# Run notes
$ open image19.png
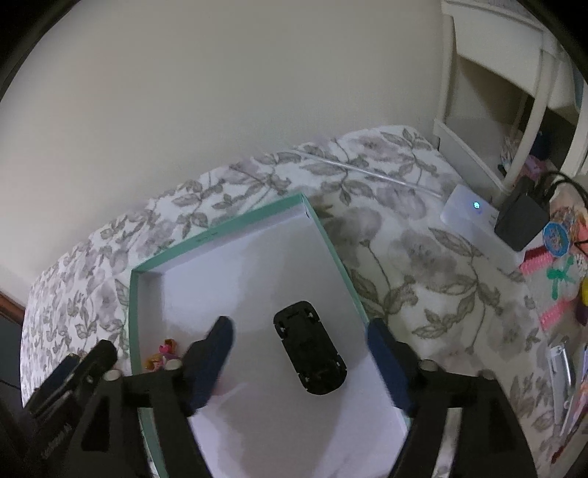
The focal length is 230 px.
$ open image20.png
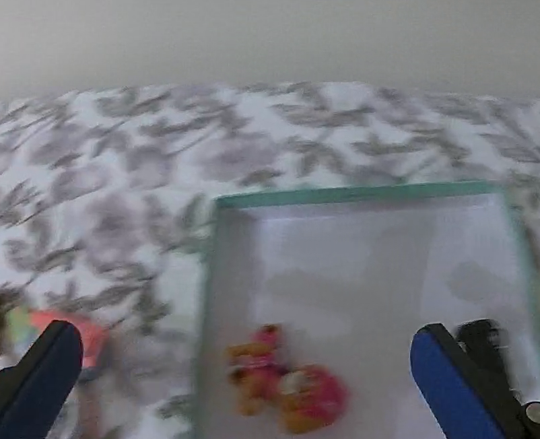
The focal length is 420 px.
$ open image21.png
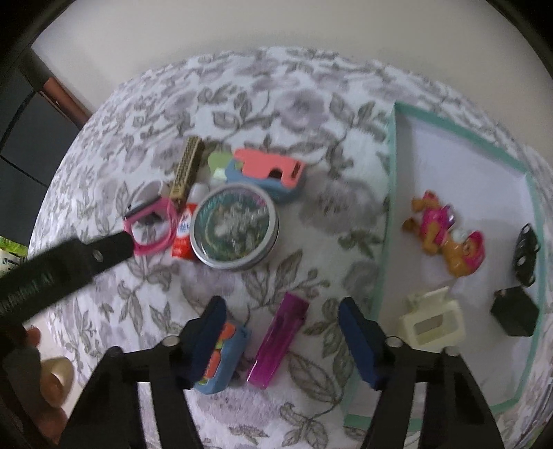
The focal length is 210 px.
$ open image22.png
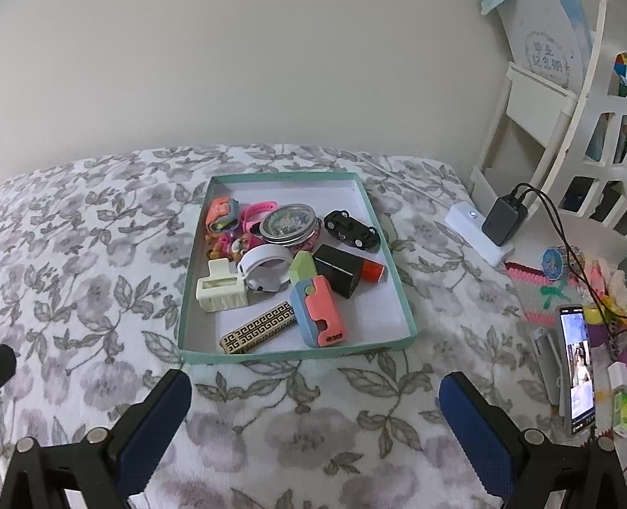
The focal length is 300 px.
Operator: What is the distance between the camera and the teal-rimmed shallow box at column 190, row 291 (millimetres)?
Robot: 312
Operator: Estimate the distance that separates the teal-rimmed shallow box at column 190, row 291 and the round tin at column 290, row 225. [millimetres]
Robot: 140
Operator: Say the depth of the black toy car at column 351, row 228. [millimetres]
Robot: 380
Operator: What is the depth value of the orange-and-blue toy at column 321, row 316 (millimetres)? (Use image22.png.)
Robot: 283
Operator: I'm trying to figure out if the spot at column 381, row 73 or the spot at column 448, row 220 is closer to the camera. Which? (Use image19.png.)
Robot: spot at column 448, row 220
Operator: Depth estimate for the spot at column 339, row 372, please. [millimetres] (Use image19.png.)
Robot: 147
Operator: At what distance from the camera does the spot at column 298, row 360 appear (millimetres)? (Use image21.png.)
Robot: 148
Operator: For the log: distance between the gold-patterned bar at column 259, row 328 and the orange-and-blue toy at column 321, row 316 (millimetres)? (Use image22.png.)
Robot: 62
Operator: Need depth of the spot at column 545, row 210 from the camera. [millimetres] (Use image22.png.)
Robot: 349
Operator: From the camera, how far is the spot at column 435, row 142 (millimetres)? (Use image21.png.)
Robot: 173
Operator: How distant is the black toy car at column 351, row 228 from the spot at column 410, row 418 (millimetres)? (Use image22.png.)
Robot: 236
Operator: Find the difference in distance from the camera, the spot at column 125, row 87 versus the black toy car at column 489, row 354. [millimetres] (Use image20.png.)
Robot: 246
